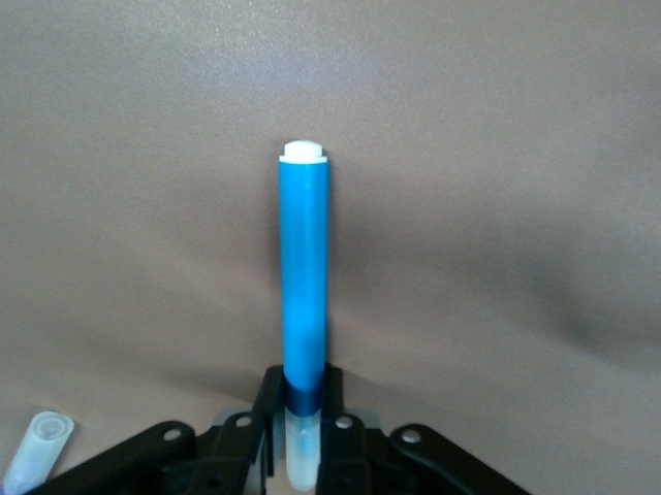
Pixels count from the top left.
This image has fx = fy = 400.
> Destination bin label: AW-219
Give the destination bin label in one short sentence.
The destination bin label is AW-219.
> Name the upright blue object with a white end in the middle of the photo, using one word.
Marker
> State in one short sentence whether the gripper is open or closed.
The gripper is closed around an object.
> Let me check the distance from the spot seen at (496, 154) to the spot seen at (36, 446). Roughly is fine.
8 in
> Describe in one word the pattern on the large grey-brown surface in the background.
Plain
